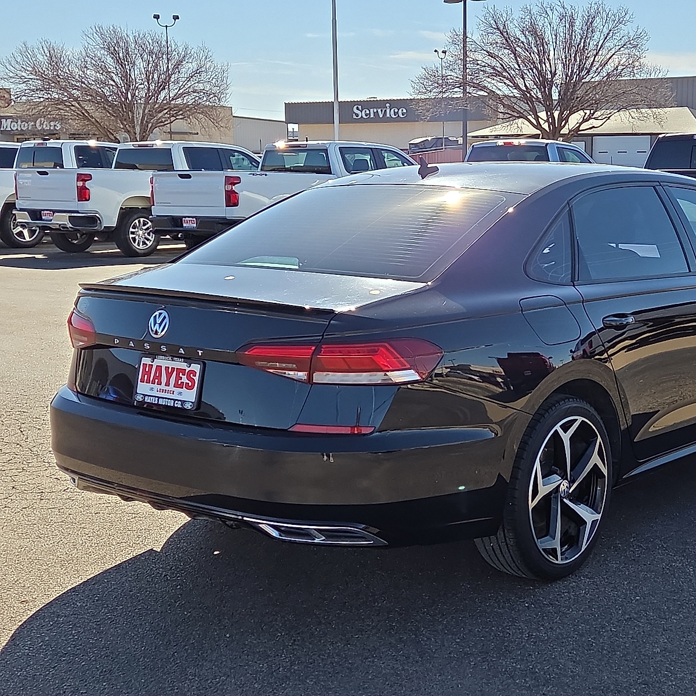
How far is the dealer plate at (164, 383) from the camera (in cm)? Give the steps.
Edges: (137, 379), (199, 388)
True size ≈ 20.2 cm
Size in the image = √((199 - 137)² + (388 - 379)²) = 63 px
Focal length ≈ 1180 px
Depth = focal length · true size / size in the image = 1180 · 20.2 / 63 = 378.3 cm
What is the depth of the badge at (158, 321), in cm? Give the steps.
Edges: (159, 309), (159, 338)
True size ≈ 9.3 cm
Size in the image = 338 - 309 = 29 px
Depth = focal length · true size / size in the image = 1180 · 9.3 / 29 = 378.4 cm
